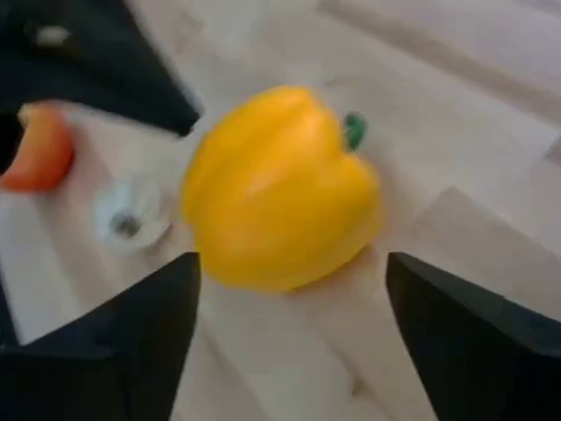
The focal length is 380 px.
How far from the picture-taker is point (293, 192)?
133 mm

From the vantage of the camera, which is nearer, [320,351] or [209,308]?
[320,351]

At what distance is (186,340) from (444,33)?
0.616 feet

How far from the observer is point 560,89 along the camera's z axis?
16.1 centimetres

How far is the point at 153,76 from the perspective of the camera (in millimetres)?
140

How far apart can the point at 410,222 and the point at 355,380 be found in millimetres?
74

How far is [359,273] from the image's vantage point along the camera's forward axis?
0.589 feet

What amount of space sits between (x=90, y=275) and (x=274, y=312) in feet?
0.500

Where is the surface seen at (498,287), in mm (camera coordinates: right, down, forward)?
(86, 30, 153)

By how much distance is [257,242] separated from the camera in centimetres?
13.9

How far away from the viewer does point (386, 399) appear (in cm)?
16.0

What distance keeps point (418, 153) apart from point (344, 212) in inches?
2.67

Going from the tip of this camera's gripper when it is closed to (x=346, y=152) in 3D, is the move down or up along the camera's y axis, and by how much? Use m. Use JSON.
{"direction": "up", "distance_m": 0.038}

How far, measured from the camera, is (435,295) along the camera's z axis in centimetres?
8.4

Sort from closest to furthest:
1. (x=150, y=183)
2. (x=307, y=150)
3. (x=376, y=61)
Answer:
(x=307, y=150), (x=376, y=61), (x=150, y=183)

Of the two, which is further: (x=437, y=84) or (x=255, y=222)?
(x=437, y=84)

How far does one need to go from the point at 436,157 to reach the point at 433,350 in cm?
11.4

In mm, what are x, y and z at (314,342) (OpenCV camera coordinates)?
(16, 62, 181)

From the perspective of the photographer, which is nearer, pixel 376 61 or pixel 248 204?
pixel 248 204

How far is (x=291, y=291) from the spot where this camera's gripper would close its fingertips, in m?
0.086

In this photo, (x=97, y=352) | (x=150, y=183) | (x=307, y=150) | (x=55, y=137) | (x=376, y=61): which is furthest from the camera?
(x=55, y=137)

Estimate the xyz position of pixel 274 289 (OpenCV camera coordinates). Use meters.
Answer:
(-0.003, 0.032, 0.157)

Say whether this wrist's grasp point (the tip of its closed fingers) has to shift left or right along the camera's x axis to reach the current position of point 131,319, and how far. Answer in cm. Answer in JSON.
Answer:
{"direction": "left", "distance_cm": 3.3}

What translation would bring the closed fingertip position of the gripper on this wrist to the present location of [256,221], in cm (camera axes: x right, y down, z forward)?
(-1.6, -1.4, 2.8)

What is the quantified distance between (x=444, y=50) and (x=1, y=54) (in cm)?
19.0

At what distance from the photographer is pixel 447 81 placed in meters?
0.184

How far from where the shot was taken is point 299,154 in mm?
133
